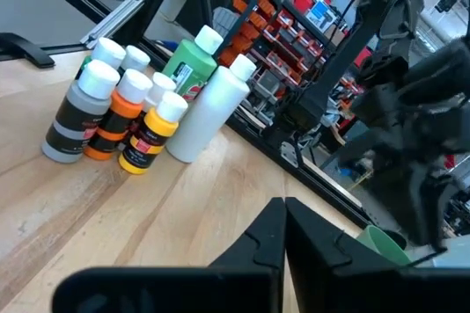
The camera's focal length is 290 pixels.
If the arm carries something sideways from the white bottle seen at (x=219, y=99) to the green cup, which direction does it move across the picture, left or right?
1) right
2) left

1) right

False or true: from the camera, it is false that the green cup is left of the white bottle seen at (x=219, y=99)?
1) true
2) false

1) true

